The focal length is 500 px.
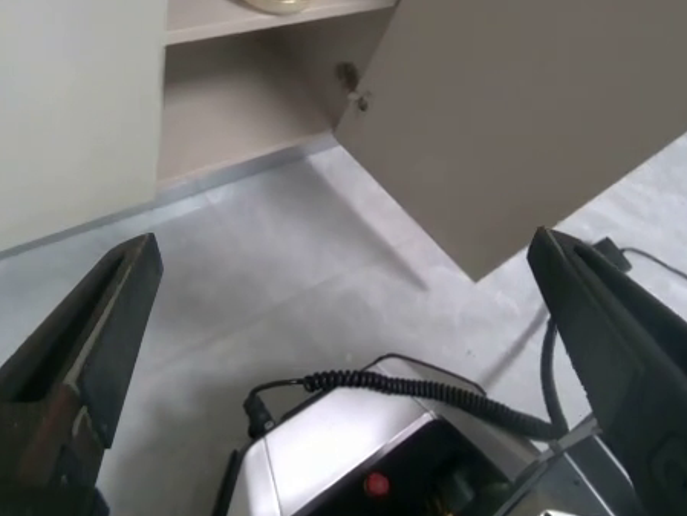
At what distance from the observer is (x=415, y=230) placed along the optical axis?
1069 mm

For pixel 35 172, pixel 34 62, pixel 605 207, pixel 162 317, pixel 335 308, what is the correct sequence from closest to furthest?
pixel 34 62 < pixel 35 172 < pixel 162 317 < pixel 335 308 < pixel 605 207

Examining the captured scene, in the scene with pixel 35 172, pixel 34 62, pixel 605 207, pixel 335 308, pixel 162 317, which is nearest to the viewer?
pixel 34 62

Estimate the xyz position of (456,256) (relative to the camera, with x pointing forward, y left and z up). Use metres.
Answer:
(0.903, -0.199, 0.003)

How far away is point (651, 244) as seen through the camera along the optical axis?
1318mm

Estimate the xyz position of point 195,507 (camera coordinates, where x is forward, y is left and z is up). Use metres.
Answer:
(0.688, 0.214, -0.359)

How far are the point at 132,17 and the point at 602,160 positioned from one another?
1.839 ft

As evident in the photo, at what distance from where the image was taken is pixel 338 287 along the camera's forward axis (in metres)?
0.936

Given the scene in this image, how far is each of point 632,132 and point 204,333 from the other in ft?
2.163

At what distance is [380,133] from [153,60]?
43.8 centimetres

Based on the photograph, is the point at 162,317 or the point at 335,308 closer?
the point at 162,317

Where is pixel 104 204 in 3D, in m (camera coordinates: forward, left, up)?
(0.686, 0.342, 0.077)

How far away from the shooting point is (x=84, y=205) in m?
0.658

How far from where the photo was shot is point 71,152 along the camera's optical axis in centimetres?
55.2

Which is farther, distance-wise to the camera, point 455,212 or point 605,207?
point 605,207

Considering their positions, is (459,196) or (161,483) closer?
(161,483)

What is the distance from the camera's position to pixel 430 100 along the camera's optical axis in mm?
765

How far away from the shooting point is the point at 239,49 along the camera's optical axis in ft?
3.064

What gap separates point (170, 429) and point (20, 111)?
0.480 m

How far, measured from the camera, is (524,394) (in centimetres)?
99.6

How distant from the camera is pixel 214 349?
796mm

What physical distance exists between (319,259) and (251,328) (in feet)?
0.640

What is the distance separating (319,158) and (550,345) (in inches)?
24.33
